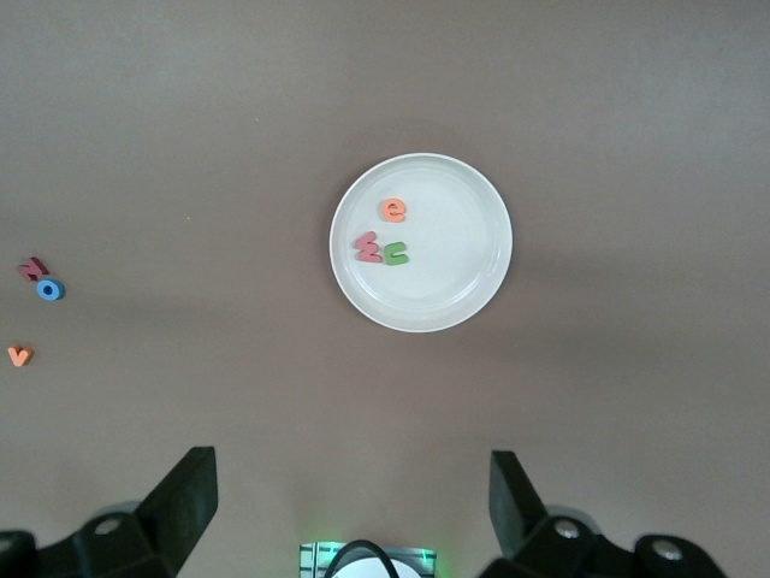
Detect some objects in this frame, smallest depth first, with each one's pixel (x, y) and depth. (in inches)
white plate: [456, 230], 20.4 in
red letter: [367, 248], 20.5 in
blue letter o: [47, 289], 21.2 in

